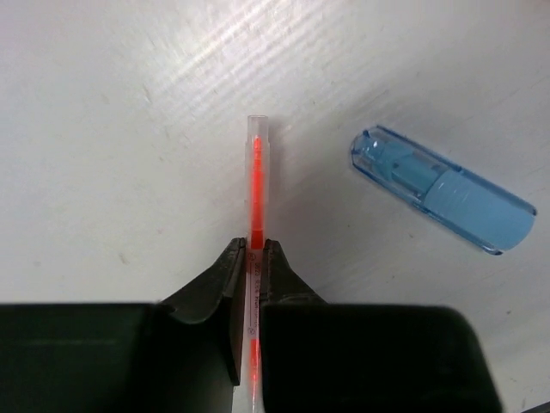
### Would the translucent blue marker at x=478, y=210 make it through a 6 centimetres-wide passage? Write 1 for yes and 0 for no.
1

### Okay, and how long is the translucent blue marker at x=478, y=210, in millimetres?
Looks like 84 millimetres.

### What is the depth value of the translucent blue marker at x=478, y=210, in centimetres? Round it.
14 centimetres from the camera.

